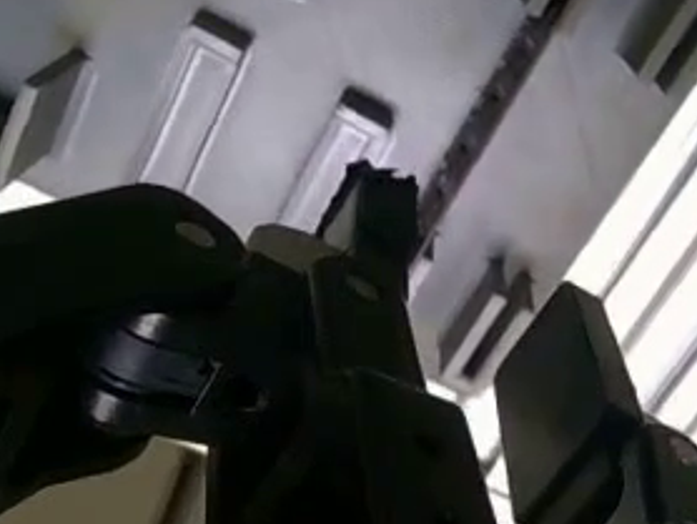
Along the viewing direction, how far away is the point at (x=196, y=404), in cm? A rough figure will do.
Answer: 10 centimetres.
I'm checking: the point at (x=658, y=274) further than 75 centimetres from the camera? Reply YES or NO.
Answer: NO.
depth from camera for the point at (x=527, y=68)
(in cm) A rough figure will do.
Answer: 29 centimetres.
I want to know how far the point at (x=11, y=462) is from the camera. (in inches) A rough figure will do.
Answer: 3 inches.
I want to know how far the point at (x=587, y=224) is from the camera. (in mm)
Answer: 307 millimetres.
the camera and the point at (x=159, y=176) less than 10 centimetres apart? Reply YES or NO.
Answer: NO.
